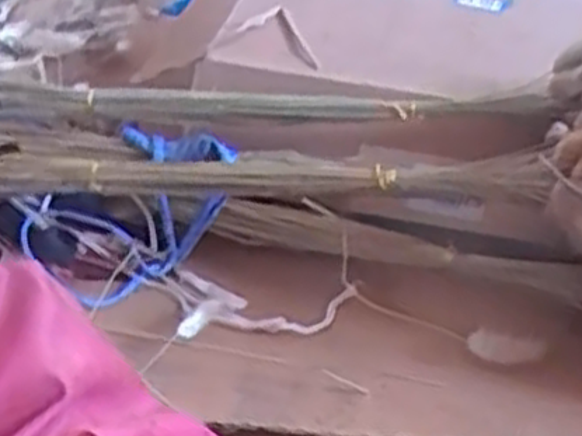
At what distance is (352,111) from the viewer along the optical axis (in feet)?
1.968

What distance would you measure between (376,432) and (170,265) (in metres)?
0.185

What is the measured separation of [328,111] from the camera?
0.600 meters

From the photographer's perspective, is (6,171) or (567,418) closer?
(567,418)

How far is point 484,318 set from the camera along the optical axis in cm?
55.2

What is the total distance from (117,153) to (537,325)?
0.887ft

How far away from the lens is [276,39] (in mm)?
686

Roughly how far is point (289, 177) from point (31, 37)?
30.0 cm

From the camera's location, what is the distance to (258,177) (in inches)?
21.80

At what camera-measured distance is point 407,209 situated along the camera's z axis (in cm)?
62.7

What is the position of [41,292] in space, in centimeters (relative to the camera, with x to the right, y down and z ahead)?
(-7.9, 2.4, 31.4)

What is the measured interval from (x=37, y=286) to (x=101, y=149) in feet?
0.990

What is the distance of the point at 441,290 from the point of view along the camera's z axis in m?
0.574

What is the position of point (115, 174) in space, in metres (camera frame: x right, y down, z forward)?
(-0.101, -0.024, 0.576)

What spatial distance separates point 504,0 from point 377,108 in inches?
7.86

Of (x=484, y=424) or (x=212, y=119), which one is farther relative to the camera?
(x=212, y=119)

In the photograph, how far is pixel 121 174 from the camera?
1.881 feet

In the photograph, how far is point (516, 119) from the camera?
0.573 metres

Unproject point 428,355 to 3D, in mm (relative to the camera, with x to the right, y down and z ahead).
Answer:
(79, 79, 549)

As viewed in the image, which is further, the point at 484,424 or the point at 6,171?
the point at 6,171

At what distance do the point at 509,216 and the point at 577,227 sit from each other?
0.101 meters
